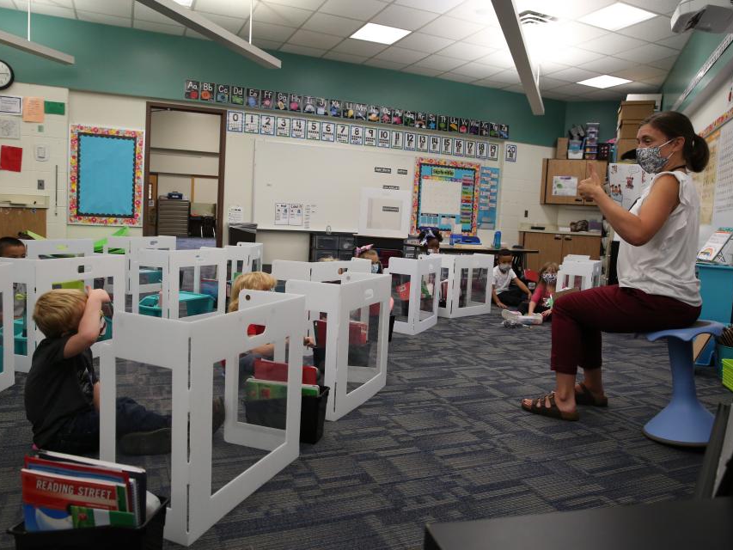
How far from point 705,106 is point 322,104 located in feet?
14.4

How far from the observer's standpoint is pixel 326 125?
296 inches

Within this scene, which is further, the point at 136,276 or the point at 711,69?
the point at 711,69

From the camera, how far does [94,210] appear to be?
21.3ft

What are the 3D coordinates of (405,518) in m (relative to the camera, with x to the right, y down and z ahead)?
(0.11, 0.70, 1.59)

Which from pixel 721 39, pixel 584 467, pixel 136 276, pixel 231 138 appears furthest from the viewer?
pixel 231 138

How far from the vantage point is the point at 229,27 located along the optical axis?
247 inches

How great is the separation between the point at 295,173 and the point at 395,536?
627cm

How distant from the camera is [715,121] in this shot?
4.88 m

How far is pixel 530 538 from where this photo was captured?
0.95 feet

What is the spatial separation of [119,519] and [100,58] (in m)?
6.53

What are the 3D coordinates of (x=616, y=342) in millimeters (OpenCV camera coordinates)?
(2006, 542, 4483)

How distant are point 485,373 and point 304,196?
4729 millimetres

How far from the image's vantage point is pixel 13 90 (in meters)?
6.01

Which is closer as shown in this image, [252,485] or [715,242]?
[252,485]

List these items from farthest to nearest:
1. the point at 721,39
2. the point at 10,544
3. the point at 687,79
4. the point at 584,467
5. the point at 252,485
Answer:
the point at 687,79, the point at 721,39, the point at 584,467, the point at 252,485, the point at 10,544

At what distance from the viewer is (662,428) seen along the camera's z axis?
2.27 meters

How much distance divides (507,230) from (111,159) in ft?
19.0

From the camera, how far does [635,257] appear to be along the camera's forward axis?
224cm

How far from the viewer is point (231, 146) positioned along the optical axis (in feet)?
22.9

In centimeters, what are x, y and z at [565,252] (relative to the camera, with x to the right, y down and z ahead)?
(301, -34, 842)

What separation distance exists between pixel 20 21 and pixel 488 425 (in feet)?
21.7

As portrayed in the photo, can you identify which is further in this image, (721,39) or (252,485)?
(721,39)
